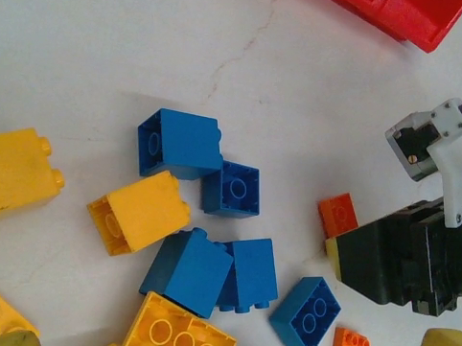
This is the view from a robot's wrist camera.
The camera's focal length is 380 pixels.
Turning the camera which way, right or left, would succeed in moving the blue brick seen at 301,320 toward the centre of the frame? Right.
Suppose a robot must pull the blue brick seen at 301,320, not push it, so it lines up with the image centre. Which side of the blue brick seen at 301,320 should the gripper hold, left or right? Left.
